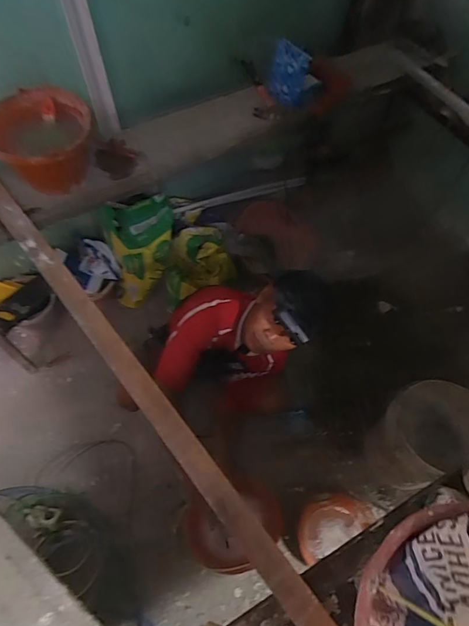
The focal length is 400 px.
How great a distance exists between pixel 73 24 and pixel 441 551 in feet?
5.829

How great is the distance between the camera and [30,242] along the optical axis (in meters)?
0.972

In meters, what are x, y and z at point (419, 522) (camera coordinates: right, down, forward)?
(0.241, 0.273, 0.511)

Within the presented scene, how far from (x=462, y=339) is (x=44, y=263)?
1752 millimetres

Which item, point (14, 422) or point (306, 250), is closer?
point (14, 422)

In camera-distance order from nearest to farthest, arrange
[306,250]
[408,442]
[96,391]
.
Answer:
[408,442] < [96,391] < [306,250]

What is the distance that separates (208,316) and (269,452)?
2.093 feet

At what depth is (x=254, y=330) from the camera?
3.339 ft

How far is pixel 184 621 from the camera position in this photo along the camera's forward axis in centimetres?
123.2

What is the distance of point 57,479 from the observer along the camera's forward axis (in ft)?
4.666

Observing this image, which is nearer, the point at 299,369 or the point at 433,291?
the point at 299,369

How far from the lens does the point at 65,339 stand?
174.6cm

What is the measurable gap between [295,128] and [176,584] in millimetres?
1558

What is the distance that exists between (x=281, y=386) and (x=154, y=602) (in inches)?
32.79

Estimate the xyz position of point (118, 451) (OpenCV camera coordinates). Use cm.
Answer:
(-43.7, 52.3, 148.4)

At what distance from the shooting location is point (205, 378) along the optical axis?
1.246 meters

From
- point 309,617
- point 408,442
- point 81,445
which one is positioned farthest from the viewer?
point 81,445

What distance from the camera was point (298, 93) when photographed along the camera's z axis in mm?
1262

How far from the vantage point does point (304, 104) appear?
1.287 metres

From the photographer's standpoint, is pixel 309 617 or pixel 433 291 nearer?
pixel 309 617

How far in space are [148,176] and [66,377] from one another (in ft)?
2.985

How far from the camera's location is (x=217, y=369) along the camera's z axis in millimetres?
1233

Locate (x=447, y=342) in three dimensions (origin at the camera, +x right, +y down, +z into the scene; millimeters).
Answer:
(973, 136, 1839)
